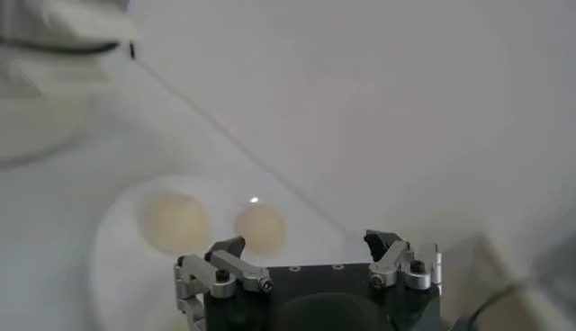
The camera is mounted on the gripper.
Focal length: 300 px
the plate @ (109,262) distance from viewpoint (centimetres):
28.9
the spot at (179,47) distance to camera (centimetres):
63.8
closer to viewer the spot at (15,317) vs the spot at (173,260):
spot at (15,317)
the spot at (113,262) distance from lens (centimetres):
29.4
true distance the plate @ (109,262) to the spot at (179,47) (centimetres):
50.3
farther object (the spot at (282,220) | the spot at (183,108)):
spot at (183,108)
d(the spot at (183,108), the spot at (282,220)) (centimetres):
34.2
